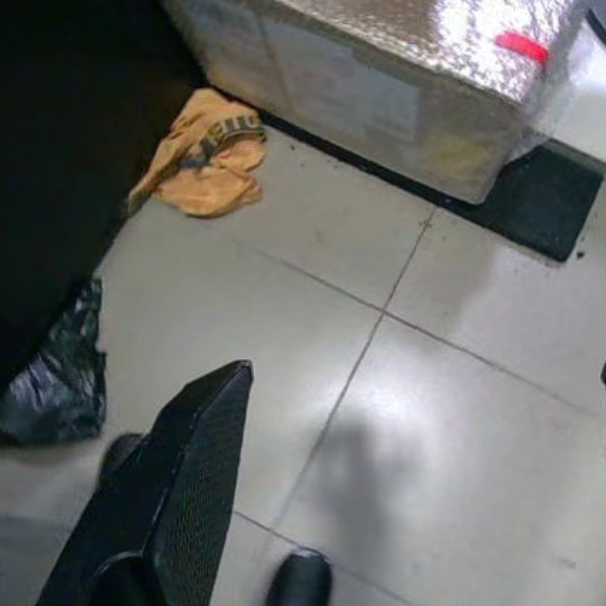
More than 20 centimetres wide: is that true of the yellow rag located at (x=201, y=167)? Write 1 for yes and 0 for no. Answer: 0
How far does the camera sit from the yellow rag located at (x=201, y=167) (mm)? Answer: 729 millimetres
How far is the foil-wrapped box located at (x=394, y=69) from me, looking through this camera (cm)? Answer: 51.1 centimetres
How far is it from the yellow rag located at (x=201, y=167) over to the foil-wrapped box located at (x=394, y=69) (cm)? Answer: 32.2 centimetres
